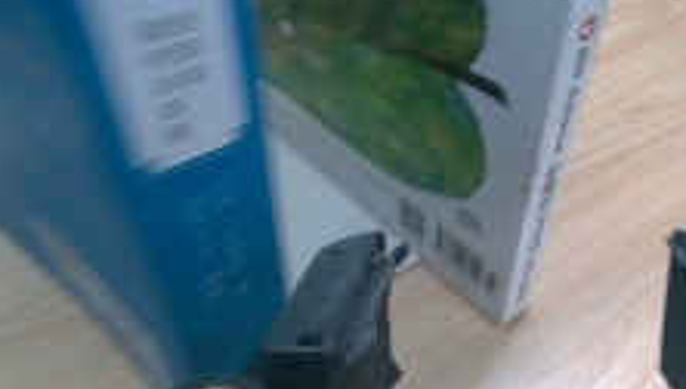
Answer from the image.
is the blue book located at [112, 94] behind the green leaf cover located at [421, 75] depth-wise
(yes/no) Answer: No
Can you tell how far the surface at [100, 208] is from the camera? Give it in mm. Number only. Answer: 137
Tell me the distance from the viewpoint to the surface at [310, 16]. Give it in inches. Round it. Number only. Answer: 10
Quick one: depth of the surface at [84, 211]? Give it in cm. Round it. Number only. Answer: 15
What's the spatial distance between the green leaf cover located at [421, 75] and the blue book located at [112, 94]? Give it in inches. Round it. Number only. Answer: 5
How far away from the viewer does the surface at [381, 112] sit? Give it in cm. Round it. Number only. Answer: 24
